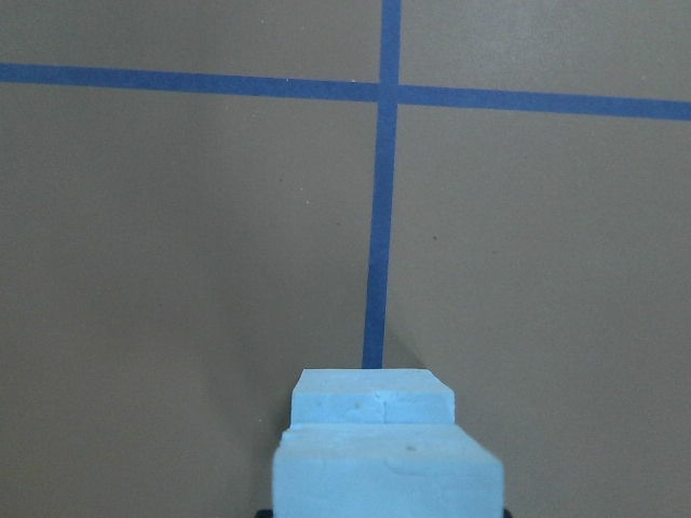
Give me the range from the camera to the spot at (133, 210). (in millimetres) The depth is 252 millimetres.
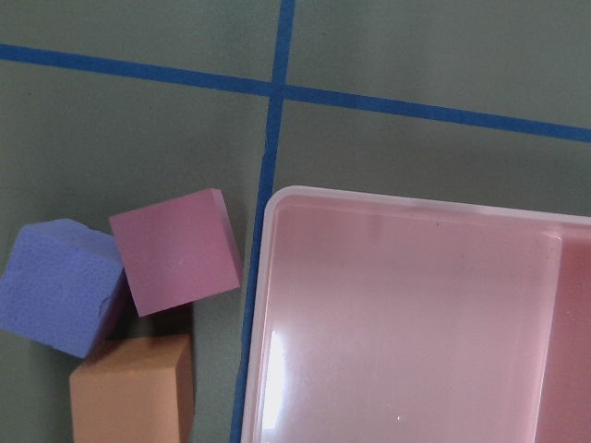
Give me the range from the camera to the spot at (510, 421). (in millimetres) The depth is 331 millimetres.
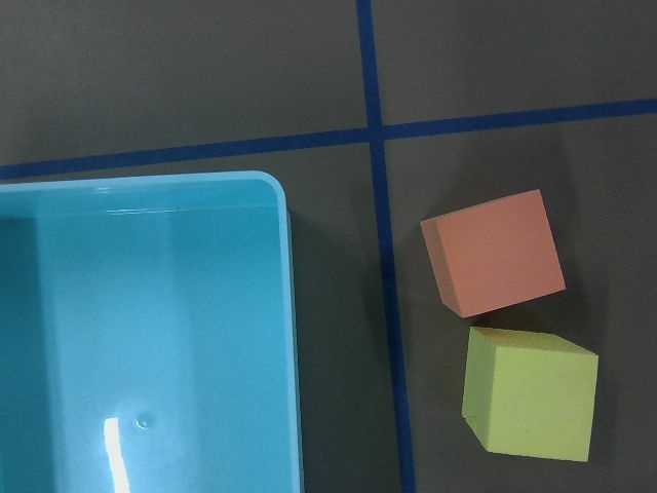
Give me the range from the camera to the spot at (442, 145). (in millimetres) The depth is 331 millimetres.
